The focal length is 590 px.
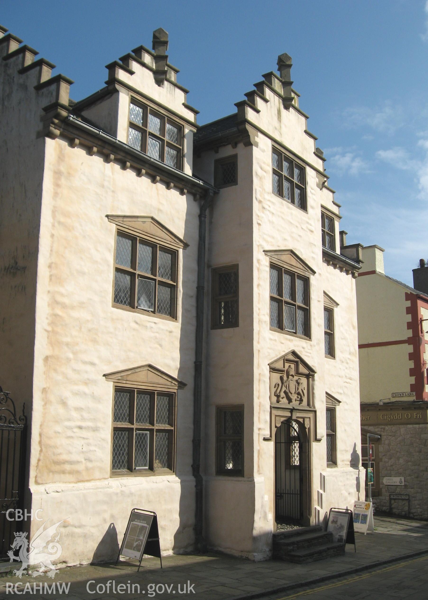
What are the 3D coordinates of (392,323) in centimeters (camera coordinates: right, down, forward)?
(767, 100, 2536)

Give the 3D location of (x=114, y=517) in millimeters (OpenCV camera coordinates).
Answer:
(-1899, 4170, 11258)

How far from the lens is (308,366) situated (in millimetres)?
15516

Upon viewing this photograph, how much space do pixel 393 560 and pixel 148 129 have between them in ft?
37.7

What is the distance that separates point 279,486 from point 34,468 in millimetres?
8783

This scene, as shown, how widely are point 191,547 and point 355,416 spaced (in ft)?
29.4

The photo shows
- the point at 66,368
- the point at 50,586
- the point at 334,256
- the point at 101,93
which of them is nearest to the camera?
the point at 50,586

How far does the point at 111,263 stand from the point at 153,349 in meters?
2.12

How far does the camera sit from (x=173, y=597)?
910 centimetres

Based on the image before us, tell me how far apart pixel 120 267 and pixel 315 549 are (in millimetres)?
7764

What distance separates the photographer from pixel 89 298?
11508 millimetres

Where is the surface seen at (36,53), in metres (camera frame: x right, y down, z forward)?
(-3.73, -5.20, 12.40)

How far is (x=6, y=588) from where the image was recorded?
8672 millimetres

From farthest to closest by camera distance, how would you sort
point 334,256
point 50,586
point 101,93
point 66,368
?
point 334,256 > point 101,93 > point 66,368 > point 50,586

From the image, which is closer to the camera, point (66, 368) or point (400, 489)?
point (66, 368)

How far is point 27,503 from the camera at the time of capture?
9789 millimetres

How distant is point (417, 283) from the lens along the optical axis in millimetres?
32062

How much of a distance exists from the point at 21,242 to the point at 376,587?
919 centimetres

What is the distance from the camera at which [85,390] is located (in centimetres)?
1111

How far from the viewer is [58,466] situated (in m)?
10.4

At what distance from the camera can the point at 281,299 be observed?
49.2ft

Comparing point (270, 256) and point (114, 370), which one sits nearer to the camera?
point (114, 370)

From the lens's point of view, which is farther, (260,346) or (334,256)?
(334,256)
